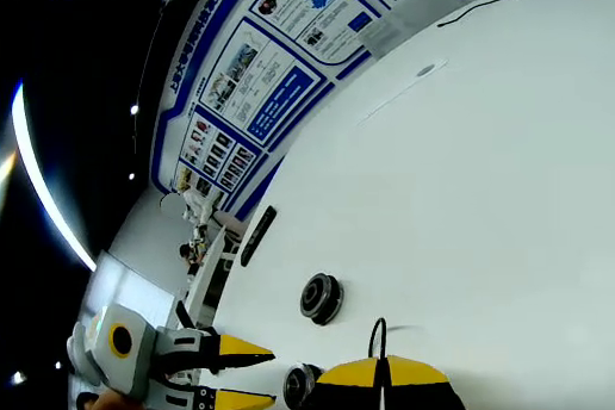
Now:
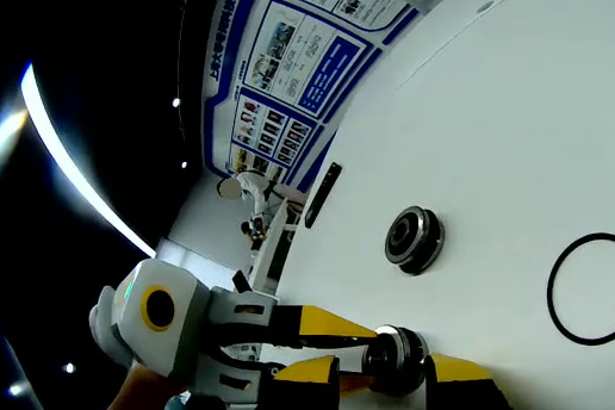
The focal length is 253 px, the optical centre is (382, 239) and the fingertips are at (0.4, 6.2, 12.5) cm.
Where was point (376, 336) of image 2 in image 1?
[291, 369]
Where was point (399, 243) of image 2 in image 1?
[310, 302]
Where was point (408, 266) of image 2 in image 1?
[315, 319]
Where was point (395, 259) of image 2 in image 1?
[306, 313]
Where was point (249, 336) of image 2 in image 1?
[186, 363]
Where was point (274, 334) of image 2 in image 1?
[203, 359]
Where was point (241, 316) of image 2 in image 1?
[179, 346]
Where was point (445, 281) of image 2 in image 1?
[340, 332]
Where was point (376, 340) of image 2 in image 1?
[291, 372]
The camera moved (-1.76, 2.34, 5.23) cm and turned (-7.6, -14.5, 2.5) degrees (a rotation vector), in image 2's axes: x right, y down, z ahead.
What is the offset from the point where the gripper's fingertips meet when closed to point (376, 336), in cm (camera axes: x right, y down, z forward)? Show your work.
Same point in image 1: (291, 369)
Lens distortion: too large to triangulate
Depth: about 13.7 cm
Right of the camera: about -0.4 cm
Down from the camera: about 5.6 cm
From the fingertips = (right, down, depth) - fingertips = (-0.4, 5.6, 13.7) - (0.4, 6.2, 12.5) = (-0.8, -0.6, 1.2) cm
If I closed now, would that point be between the fingertips? maybe
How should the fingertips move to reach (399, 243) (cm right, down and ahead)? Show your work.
Same point in image 1: (310, 302)
Lens distortion: too large to triangulate
Depth: about 16.1 cm
Right of the camera = (x - centre x) * depth / focal length = (399 - 382) * 16.1 / 253 = 1.1 cm
Down from the camera = (y - centre y) * depth / focal length = (243 - 239) * 16.1 / 253 = 0.3 cm
From the fingertips = (right, down, depth) - fingertips = (1.1, 0.3, 16.1) - (0.4, 6.2, 12.5) = (0.7, -5.9, 3.6) cm
If I closed now, would that point be between the fingertips? no
